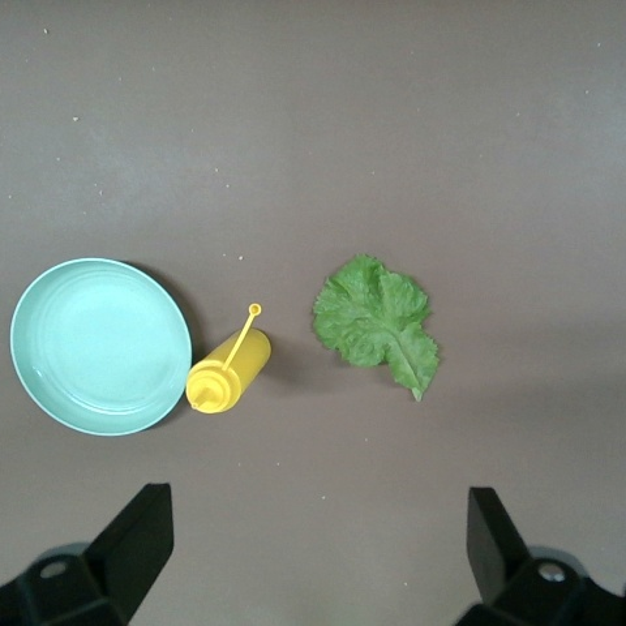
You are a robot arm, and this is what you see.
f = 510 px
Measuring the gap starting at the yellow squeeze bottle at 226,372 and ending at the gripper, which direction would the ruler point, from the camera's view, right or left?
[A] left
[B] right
[B] right

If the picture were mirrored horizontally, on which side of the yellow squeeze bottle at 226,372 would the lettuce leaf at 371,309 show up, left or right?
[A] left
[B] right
[A] left

